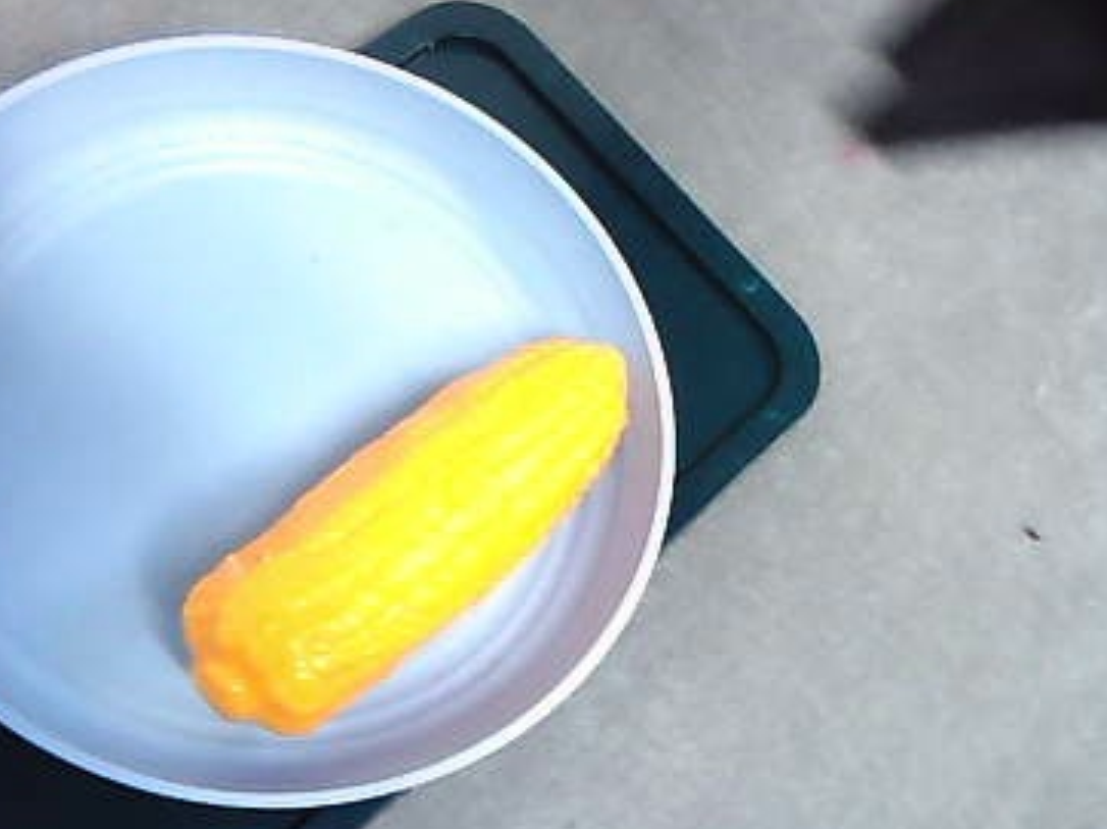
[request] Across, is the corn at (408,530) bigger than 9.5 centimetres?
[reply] No.
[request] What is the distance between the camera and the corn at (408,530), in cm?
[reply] ~33.6 centimetres.
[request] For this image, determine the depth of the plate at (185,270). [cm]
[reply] ~37.8 centimetres.
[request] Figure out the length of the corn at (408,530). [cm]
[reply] ~14.2 centimetres.
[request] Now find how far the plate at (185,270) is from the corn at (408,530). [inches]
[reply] ~4.2 inches.
